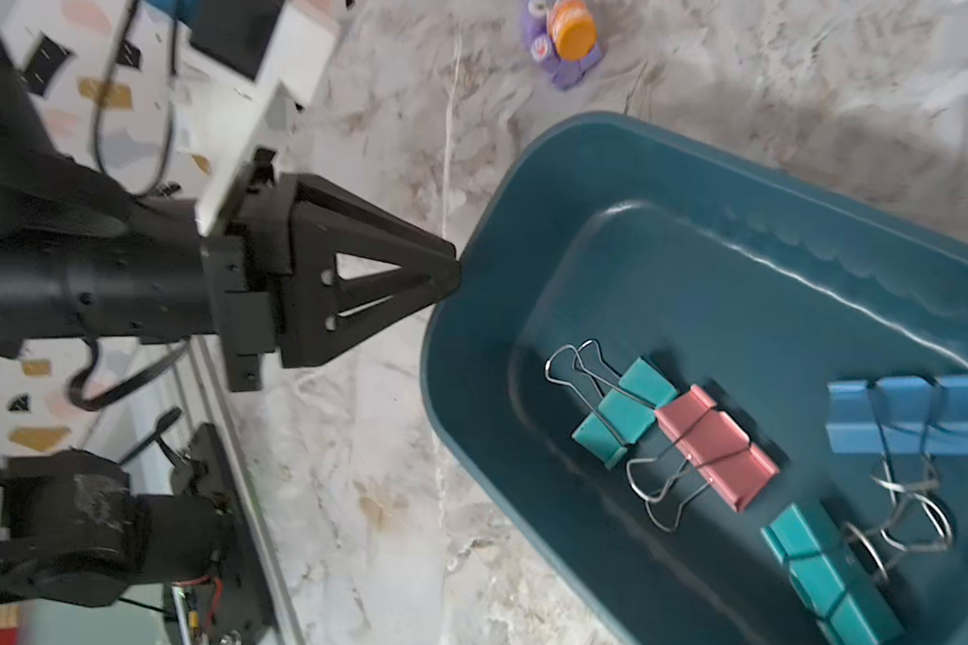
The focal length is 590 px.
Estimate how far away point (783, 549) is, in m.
0.234
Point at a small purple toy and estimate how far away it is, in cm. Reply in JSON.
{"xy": [559, 23], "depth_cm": 33.4}
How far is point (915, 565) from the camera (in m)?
0.216
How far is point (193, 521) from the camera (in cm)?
45.5
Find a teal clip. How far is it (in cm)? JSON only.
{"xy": [849, 607], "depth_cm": 21.0}
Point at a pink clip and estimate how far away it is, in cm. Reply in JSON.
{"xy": [698, 426], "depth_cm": 26.1}
